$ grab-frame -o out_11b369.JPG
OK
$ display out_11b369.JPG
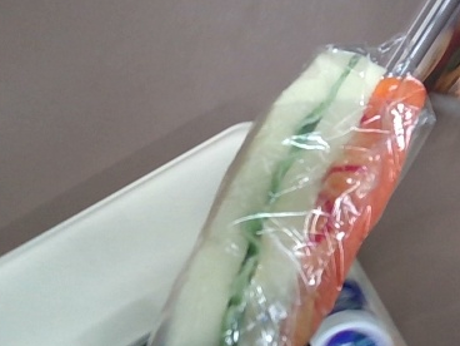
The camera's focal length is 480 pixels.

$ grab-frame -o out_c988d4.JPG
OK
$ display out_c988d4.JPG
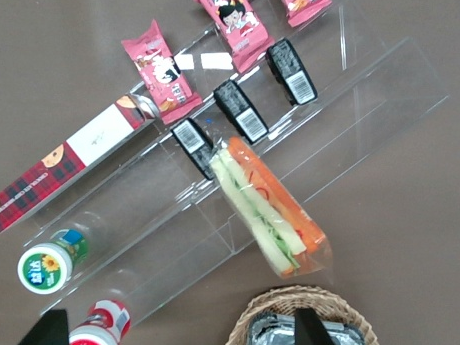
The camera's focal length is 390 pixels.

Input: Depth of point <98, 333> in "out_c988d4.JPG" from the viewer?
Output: Roughly 0.363 m
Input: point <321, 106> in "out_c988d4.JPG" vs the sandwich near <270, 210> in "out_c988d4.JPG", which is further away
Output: Point <321, 106> in "out_c988d4.JPG"
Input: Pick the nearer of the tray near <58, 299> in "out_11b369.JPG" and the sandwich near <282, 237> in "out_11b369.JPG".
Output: The sandwich
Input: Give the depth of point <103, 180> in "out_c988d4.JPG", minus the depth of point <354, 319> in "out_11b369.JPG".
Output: 0.246 m
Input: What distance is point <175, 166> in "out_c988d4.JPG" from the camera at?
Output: Roughly 0.568 m
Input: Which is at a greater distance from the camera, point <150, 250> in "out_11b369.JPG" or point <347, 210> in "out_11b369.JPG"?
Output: Point <150, 250> in "out_11b369.JPG"
